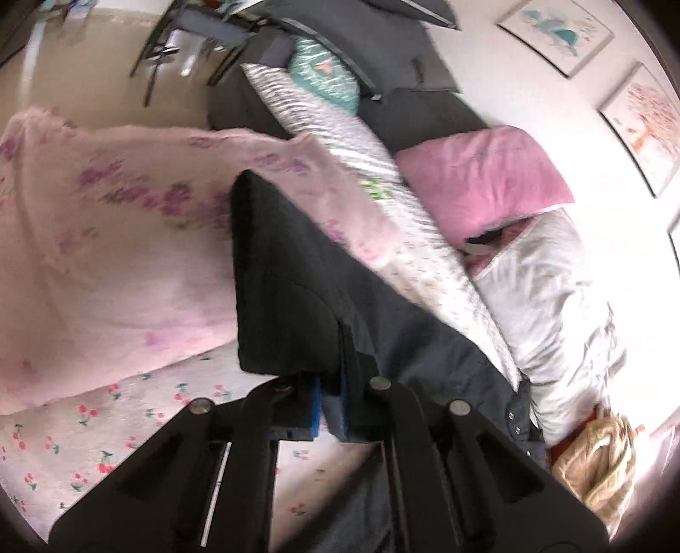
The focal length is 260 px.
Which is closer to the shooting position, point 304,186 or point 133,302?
point 133,302

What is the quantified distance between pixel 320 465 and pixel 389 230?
1.041 feet

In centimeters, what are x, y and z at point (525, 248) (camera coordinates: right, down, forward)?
(60.0, -7.0, 63.8)

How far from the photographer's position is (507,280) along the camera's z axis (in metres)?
0.61

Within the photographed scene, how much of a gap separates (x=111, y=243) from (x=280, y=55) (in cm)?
95.2

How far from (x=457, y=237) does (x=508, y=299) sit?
251 mm

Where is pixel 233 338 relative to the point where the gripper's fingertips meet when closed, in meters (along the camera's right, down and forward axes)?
(-0.071, 0.015, 0.048)

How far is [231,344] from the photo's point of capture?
0.20 meters

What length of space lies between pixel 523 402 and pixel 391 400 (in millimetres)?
542

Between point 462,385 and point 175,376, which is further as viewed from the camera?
point 462,385

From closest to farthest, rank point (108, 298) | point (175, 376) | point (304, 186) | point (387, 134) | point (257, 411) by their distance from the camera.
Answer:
point (257, 411), point (108, 298), point (175, 376), point (304, 186), point (387, 134)

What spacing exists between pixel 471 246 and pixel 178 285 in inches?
31.29

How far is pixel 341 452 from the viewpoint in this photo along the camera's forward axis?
7.78 inches

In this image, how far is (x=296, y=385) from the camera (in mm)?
84

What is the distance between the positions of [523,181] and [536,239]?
21.1 cm

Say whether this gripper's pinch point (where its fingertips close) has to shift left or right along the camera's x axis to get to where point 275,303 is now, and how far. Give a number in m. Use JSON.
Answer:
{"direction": "left", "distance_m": 0.027}

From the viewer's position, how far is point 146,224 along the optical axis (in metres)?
0.14

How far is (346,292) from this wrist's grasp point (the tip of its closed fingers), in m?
0.10

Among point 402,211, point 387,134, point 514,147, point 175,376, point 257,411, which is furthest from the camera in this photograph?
point 387,134

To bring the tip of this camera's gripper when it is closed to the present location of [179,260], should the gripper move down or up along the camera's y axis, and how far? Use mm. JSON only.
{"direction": "up", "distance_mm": 41}

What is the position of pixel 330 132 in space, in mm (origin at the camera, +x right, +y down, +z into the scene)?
(-2, -366, 624)

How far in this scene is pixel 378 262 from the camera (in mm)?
341

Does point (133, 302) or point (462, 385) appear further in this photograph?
point (462, 385)

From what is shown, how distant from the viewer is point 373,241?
0.33m

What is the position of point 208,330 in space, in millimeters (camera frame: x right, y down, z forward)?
(-78, 38, 151)

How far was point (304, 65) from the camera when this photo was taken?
0.71 meters

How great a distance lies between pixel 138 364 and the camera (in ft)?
0.37
